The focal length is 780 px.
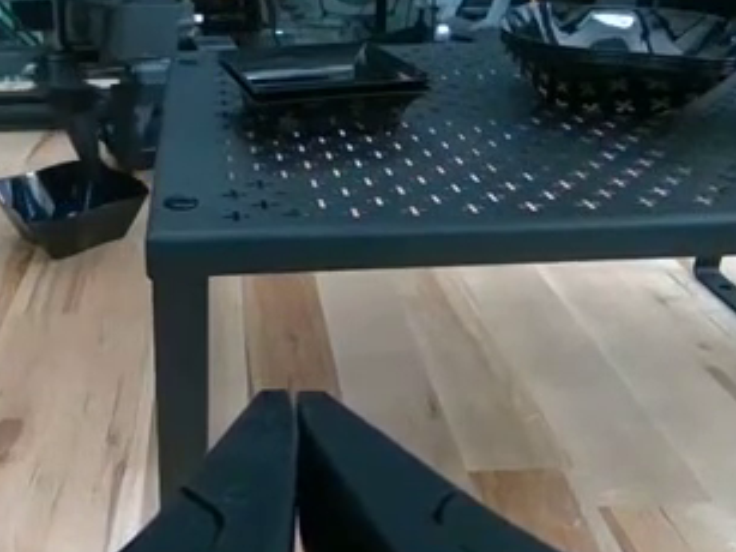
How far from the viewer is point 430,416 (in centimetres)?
35.5

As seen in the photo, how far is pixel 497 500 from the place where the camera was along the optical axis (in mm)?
313

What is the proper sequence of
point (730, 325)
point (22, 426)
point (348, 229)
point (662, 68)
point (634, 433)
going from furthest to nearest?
point (730, 325) > point (634, 433) > point (22, 426) > point (662, 68) > point (348, 229)

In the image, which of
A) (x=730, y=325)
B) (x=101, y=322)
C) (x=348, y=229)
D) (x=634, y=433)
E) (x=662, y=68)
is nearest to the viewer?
(x=348, y=229)

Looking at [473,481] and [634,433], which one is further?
[634,433]

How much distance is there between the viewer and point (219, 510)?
2.68 inches

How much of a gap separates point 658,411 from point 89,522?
252mm

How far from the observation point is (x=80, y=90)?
46.9 centimetres

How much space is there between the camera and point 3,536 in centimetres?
26.6

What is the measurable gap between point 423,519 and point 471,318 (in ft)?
1.209

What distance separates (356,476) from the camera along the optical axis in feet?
0.254

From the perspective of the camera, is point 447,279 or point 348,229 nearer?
point 348,229

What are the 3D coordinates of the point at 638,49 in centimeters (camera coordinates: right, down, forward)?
(9.5, -8.2, 30.4)

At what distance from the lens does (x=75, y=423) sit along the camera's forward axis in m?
0.326

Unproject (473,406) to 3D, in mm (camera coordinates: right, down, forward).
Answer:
(45, 59, 365)

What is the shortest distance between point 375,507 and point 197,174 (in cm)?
17.0

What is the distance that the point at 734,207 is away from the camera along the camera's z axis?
0.745ft

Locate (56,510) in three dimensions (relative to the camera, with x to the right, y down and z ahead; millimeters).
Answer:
(-119, 90, 280)

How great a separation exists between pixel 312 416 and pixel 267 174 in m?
0.143

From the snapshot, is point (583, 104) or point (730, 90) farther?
point (730, 90)

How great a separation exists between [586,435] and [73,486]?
0.217 metres

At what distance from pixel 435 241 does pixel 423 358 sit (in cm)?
19.9

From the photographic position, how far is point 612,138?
272 mm
